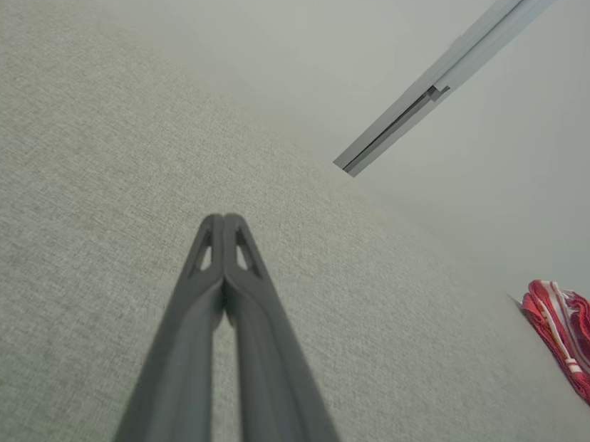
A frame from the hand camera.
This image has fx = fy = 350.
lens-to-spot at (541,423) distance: 35 cm.
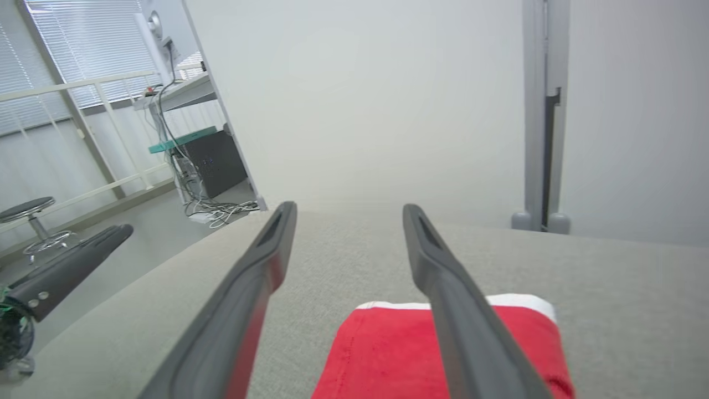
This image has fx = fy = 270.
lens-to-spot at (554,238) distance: 33 cm.
